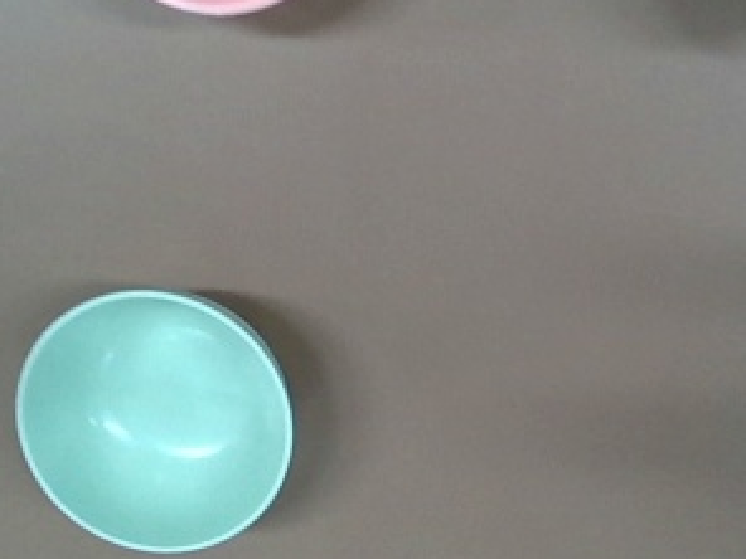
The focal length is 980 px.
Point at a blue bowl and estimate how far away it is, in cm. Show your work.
Pixel: (154, 404)
Edge pixels: (18, 421), (291, 421)
Size in pixels = 291 - 18 = 273 px
Physical size: about 13.5 cm
Depth = focal length * physical size / size in pixels = 980 * 13.5 / 273 = 48.5 cm
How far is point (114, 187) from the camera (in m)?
0.501
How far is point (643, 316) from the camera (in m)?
0.501
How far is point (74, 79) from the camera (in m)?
0.489
